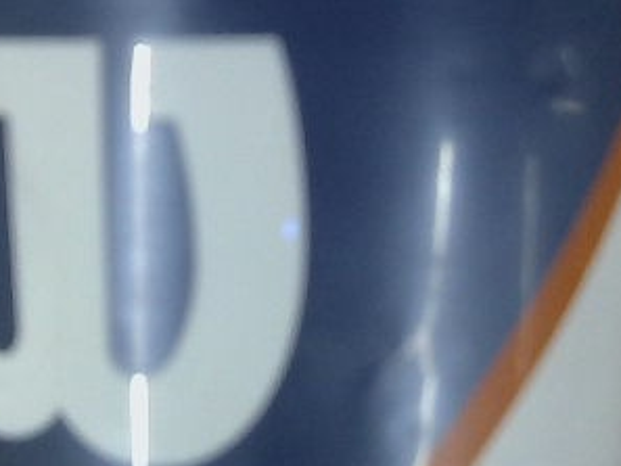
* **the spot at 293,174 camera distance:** 7.1 centimetres
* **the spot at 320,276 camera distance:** 7.3 centimetres
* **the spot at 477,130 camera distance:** 7.5 centimetres
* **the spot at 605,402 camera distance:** 9.2 centimetres
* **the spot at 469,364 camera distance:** 7.9 centimetres
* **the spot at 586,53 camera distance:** 7.8 centimetres
